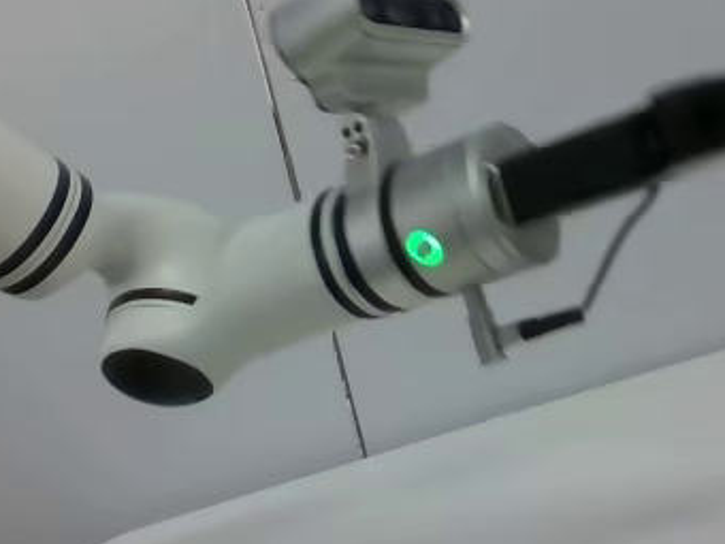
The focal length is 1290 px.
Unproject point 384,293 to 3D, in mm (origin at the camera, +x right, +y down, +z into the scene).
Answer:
(9, 9, 514)

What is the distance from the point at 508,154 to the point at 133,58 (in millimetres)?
426

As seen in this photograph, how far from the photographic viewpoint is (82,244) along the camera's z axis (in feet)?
1.80

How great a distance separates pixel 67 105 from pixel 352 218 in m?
0.39

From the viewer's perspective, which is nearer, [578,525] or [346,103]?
[346,103]

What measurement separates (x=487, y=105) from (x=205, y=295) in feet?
1.27

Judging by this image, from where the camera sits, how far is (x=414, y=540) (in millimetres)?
688

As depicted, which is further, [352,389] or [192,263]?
[352,389]

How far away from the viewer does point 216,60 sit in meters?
0.85

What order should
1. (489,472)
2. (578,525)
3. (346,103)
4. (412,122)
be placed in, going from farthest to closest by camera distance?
1. (412,122)
2. (489,472)
3. (578,525)
4. (346,103)

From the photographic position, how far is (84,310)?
859mm

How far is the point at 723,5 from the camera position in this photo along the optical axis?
0.91 m

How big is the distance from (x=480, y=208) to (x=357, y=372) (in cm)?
42.4

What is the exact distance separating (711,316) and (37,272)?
0.54m

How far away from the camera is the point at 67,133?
84.2cm

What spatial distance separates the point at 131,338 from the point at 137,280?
2.5 cm

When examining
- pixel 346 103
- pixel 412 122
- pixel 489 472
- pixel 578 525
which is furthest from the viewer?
pixel 412 122

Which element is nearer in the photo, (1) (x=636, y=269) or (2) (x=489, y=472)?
(2) (x=489, y=472)

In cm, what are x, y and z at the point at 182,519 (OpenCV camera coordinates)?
(-11.6, 16.0, 84.6)

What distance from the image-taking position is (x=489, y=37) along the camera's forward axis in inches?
34.62

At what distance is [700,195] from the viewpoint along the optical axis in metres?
0.92

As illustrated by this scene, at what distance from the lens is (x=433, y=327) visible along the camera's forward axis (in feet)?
2.92

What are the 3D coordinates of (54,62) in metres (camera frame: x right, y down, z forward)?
(-0.197, -0.134, 0.837)
